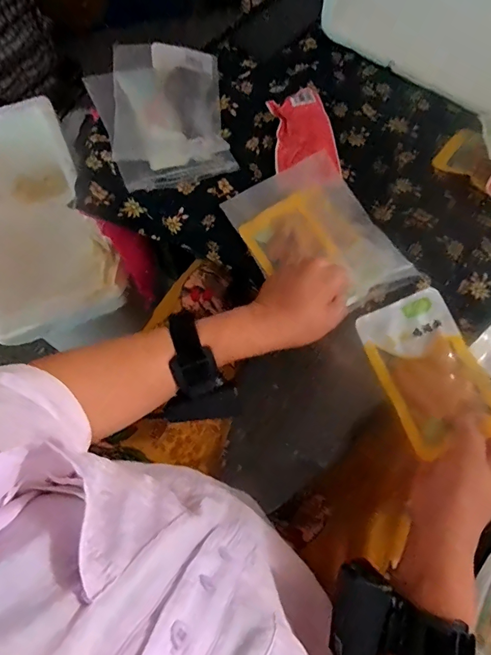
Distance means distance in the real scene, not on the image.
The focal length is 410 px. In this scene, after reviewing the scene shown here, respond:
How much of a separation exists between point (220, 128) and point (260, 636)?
20.55 inches

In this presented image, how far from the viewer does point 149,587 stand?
0.707ft

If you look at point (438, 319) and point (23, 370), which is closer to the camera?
point (23, 370)

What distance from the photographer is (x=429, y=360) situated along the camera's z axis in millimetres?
373

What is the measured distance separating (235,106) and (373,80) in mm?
195

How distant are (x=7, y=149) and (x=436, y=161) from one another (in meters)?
0.692

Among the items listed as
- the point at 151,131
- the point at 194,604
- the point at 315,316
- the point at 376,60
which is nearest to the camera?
the point at 194,604

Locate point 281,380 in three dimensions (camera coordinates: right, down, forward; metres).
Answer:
(0.078, 0.116, 0.883)

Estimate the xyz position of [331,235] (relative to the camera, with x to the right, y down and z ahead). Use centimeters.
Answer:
(9.3, -10.0, 43.9)

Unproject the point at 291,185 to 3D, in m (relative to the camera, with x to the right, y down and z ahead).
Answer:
(0.052, -0.162, 0.460)

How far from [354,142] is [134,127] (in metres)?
0.273

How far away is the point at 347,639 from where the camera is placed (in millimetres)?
288

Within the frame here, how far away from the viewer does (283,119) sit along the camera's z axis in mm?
507

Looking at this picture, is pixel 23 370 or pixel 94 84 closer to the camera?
pixel 23 370

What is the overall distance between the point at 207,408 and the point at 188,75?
0.446 meters

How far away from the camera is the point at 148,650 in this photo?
182 mm

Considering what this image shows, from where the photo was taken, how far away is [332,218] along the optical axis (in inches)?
17.49

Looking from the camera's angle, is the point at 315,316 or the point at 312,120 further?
the point at 312,120

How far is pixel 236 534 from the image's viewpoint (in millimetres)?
328

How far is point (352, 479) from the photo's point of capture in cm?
41.8

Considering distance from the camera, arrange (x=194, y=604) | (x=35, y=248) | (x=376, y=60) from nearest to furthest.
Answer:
(x=194, y=604)
(x=376, y=60)
(x=35, y=248)

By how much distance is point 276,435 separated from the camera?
2.865 ft

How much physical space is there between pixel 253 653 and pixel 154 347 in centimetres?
21.3
